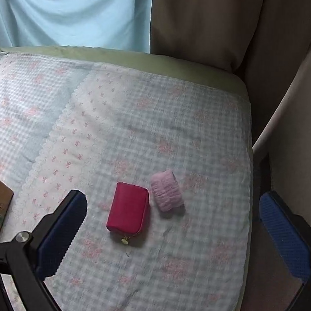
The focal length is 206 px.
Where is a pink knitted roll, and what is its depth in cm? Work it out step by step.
Position in the image: (167, 191)
Endpoints: (158, 172), (173, 210)
Size in the image = sqrt((173 - 158)^2 + (210 - 172)^2) = 41 px
Physical size ≈ 8.2 cm
Depth = focal length * physical size / size in the image = 206 * 8.2 / 41 = 41.2 cm
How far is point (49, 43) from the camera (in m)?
1.019
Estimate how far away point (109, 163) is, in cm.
46.7
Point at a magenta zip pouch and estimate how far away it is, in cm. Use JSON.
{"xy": [128, 211], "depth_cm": 36.3}
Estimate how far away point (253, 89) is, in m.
0.735
